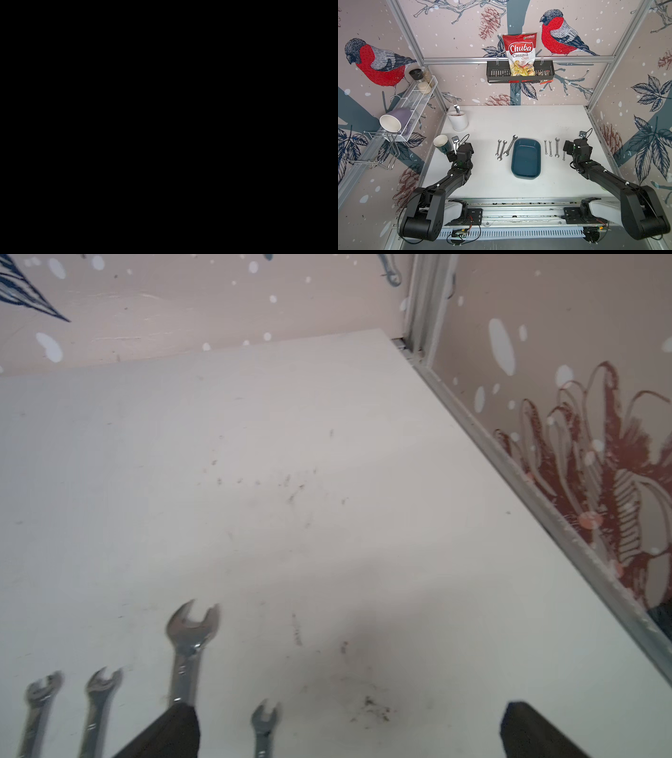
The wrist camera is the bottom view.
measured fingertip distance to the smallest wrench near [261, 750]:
11.4cm.
